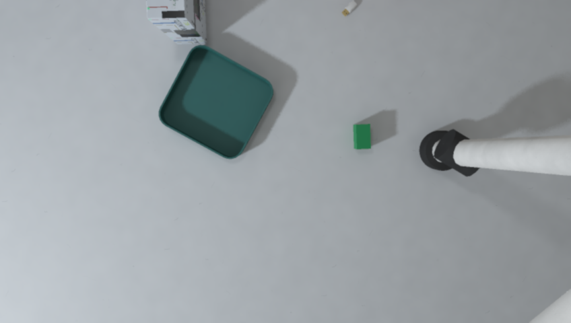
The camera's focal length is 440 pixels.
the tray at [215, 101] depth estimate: 96.2 centimeters
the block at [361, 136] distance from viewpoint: 94.0 centimeters
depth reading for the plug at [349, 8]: 94.7 centimeters
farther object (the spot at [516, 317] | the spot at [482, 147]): The spot at [516, 317]
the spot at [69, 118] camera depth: 96.2 centimeters
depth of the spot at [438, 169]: 95.3 centimeters
